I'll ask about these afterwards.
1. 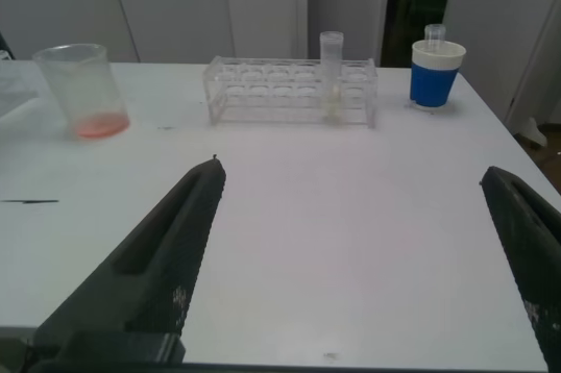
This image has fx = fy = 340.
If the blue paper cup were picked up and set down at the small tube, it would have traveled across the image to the left.
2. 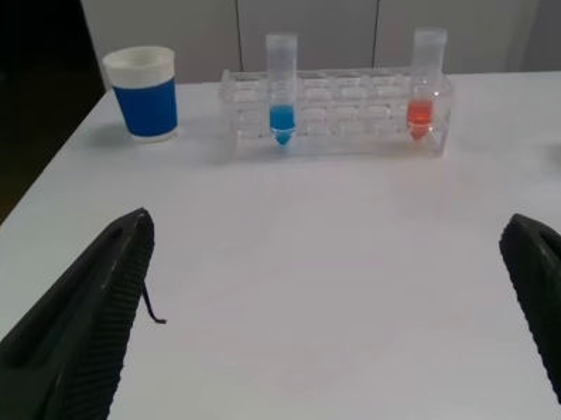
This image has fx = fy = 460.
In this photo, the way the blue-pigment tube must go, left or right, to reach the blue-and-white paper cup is left.
